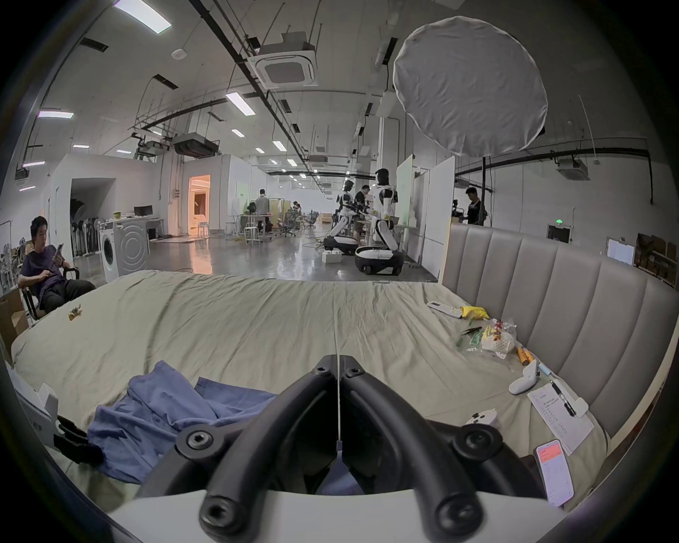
[request] What's the range from the camera to point (331, 181)?
1. 11.4 m 2. 6.6 m
[reply] 2. 6.6 m
[request] distance from camera to point (294, 244)?
1. 13.7 m 2. 5.1 m 3. 8.4 m 4. 22.3 m
[reply] 2. 5.1 m
[request] Need the closer of point (376, 151) and point (405, 187) to the camera.
1. point (405, 187) 2. point (376, 151)
[reply] 1. point (405, 187)
[request] please estimate depth for point (230, 169)
1. 18.3 m 2. 12.3 m 3. 5.6 m 4. 8.3 m
[reply] 3. 5.6 m
